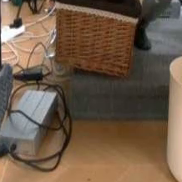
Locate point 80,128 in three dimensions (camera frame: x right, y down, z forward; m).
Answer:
(-0.038, 0.103, 1.026)

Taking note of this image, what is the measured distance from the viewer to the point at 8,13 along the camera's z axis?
217.1 centimetres

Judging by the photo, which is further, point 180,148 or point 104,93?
point 104,93

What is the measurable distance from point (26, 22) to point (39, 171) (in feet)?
4.27

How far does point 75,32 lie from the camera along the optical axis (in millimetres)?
1010

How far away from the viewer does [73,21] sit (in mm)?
994

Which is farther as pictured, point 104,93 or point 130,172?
point 104,93

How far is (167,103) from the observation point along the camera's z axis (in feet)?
3.40

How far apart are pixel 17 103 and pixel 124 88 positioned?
447 millimetres

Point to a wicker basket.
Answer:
(95, 32)

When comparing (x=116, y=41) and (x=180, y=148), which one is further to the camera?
(x=116, y=41)

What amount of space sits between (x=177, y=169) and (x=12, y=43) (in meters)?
1.23

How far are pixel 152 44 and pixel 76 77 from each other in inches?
18.49

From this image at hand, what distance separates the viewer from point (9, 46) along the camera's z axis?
163.8cm

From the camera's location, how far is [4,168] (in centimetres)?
86.8

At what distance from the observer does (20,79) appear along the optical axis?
129.3cm

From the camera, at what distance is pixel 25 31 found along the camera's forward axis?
185.2cm

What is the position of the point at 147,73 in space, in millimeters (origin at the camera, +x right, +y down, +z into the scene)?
(230, -55, 1087)
